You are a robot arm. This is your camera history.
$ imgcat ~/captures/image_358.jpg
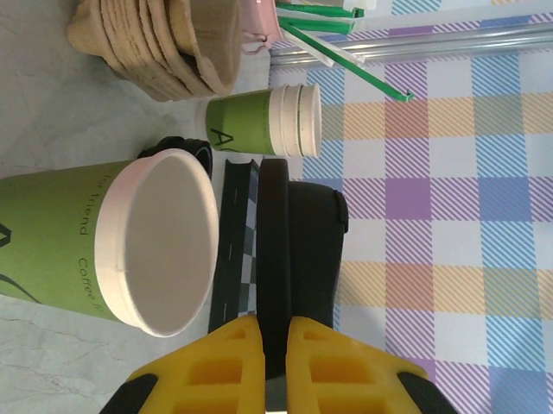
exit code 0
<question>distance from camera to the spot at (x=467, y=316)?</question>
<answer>~24.7 inches</answer>
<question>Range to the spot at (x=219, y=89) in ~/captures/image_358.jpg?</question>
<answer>~9.7 inches</answer>
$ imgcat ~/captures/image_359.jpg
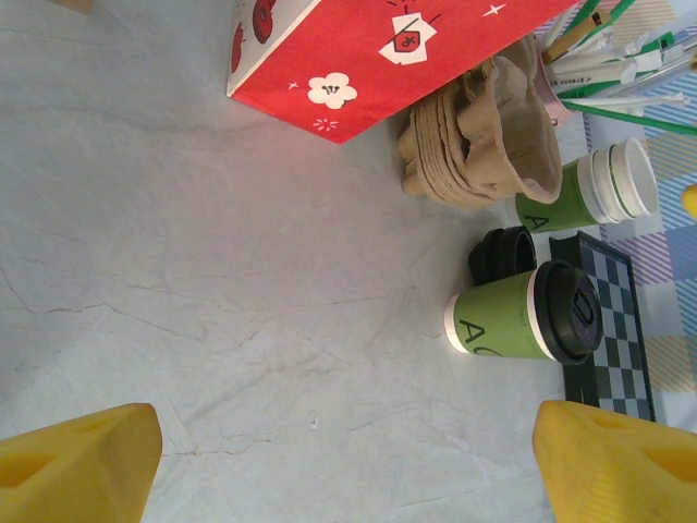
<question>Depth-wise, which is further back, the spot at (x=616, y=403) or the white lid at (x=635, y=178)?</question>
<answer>the spot at (x=616, y=403)</answer>
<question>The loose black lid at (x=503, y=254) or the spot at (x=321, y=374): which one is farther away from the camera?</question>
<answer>the loose black lid at (x=503, y=254)</answer>
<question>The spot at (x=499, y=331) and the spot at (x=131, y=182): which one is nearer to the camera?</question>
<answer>the spot at (x=131, y=182)</answer>
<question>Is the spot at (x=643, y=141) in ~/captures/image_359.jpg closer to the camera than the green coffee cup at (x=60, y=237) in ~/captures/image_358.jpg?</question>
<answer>no</answer>
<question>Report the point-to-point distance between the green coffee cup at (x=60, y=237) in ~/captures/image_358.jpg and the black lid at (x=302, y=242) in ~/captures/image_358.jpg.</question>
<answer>~3.8 inches</answer>
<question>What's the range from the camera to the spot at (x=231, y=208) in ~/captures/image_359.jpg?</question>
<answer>~12.0 inches</answer>
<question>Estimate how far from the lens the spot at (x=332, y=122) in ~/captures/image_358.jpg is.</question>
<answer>~30.2 inches</answer>
